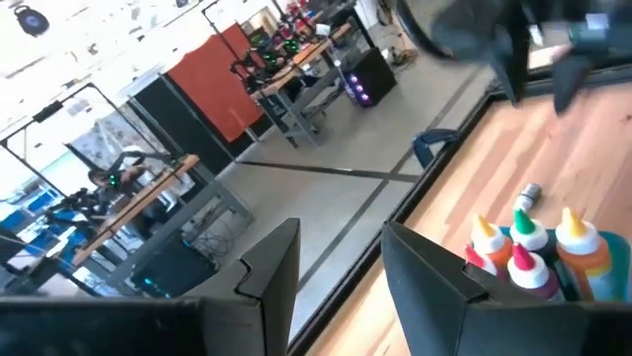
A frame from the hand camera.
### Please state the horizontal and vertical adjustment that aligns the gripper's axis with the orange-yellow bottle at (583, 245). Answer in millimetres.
To center the orange-yellow bottle at (583, 245) on the tool axis, the gripper moves 204 mm right and 82 mm down.

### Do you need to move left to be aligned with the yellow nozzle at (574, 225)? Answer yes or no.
No.

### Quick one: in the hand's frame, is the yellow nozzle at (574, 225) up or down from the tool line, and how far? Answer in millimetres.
In the end effector's frame, the vertical correction needed to align with the yellow nozzle at (574, 225) is 70 mm down.

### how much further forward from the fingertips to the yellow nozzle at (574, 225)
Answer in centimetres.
The approach-axis offset between the TCP and the yellow nozzle at (574, 225) is 13.9 cm.

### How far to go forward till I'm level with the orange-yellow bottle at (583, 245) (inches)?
For the fingertips to be even with the orange-yellow bottle at (583, 245), the arm must advance 5.0 in.

